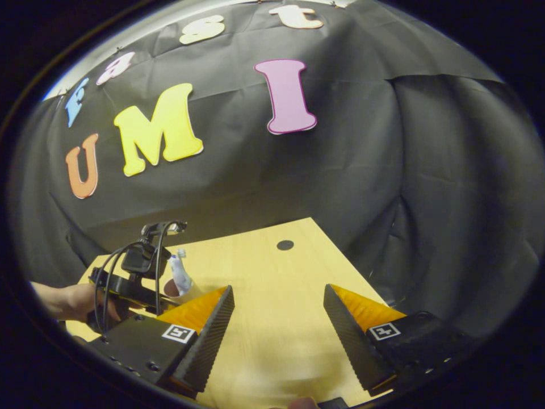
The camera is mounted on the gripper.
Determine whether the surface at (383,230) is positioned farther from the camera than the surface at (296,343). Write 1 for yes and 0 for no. 1
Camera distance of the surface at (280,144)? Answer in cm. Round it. 57
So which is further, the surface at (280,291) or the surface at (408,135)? surface at (408,135)
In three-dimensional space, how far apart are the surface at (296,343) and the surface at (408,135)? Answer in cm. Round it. 79
